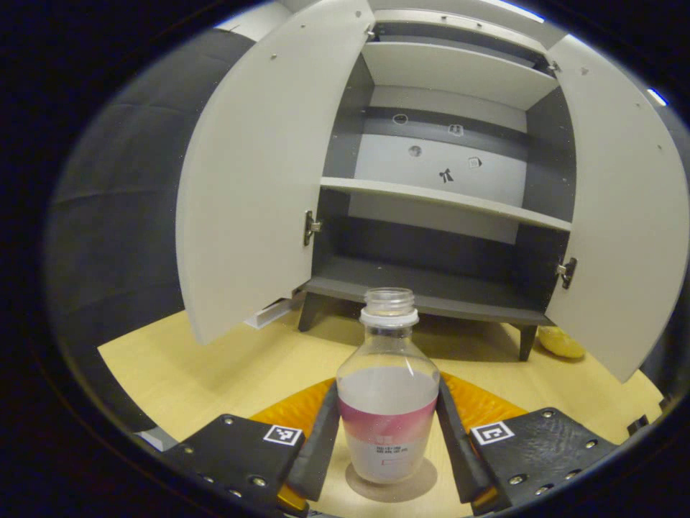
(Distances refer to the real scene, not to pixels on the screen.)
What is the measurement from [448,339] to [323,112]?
598 millimetres

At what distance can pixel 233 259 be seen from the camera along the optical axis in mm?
233

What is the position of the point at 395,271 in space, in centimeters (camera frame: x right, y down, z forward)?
(12.5, 3.6, 56.0)

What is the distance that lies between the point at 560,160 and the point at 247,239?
2.107ft

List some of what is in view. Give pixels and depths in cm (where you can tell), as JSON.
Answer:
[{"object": "grey cabinet", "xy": [437, 288], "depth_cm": 46.9}, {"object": "clear uncapped bottle", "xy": [387, 414]}, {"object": "round brown coaster", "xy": [422, 483]}]

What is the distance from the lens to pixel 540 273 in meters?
0.370

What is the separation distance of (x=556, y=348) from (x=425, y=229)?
0.520 metres

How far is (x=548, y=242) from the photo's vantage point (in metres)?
0.353

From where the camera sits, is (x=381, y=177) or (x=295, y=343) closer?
(x=295, y=343)

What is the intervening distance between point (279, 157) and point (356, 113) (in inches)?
15.74

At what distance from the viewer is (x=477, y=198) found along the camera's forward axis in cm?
32.2

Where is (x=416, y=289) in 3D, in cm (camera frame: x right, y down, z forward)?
(14.6, 7.1, 45.0)

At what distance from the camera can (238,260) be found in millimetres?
241

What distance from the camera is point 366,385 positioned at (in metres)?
0.099

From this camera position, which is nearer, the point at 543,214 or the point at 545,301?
the point at 545,301

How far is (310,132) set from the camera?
311 millimetres

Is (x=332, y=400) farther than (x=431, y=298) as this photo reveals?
No

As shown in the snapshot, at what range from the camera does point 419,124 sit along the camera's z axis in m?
0.556
